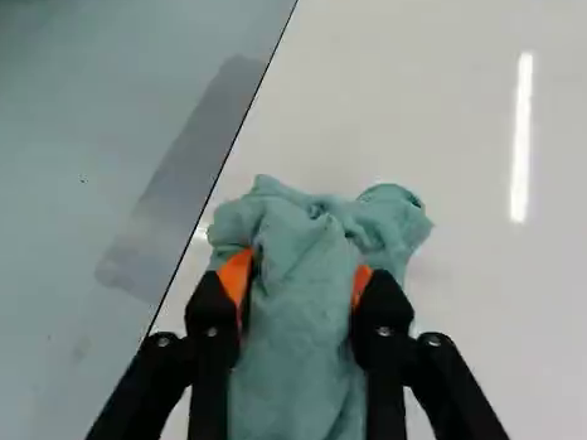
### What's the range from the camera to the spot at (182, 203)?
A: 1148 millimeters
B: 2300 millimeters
A

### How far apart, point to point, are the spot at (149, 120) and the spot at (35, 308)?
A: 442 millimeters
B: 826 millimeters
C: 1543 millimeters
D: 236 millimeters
B

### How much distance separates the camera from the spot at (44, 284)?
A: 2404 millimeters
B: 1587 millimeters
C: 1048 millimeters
C

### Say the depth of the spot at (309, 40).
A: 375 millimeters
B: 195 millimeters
A

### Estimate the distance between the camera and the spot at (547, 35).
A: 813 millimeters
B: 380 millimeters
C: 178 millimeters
B

